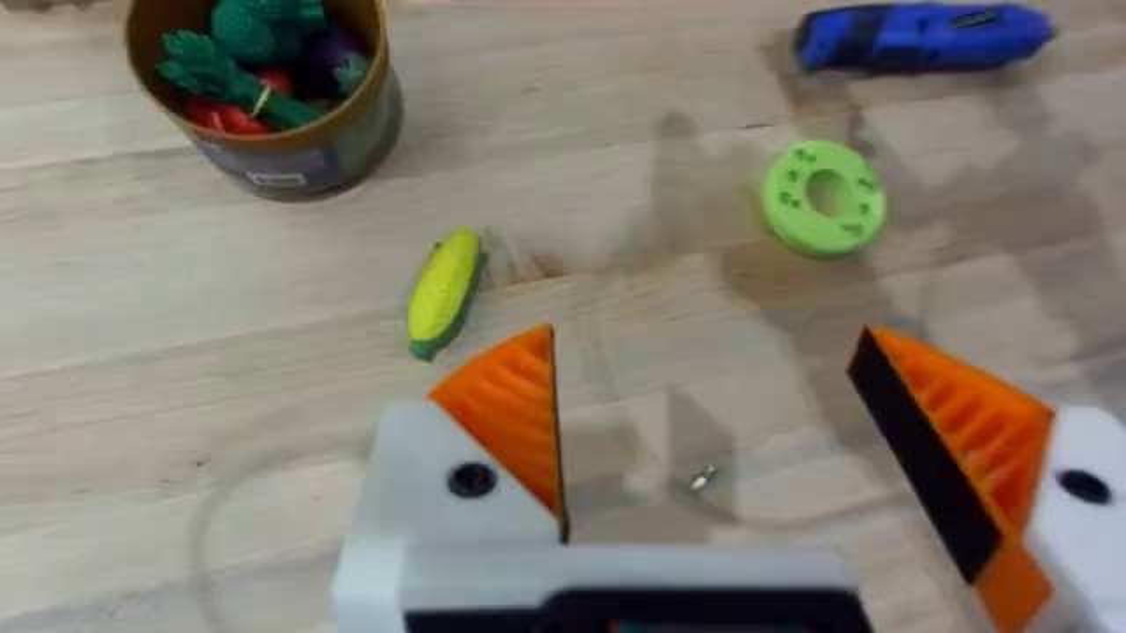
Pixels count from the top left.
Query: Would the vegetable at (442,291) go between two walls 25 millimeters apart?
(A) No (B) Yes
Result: (A) No
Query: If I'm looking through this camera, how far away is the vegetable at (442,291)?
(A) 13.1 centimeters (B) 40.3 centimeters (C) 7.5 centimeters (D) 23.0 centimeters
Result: (B) 40.3 centimeters
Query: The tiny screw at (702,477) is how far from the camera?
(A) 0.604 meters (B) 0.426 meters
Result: (B) 0.426 meters
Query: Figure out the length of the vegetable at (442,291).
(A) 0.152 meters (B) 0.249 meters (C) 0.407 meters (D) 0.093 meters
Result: (D) 0.093 meters
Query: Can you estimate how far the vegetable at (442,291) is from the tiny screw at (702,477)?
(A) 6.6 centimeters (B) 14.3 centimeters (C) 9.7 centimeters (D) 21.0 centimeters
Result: (D) 21.0 centimeters
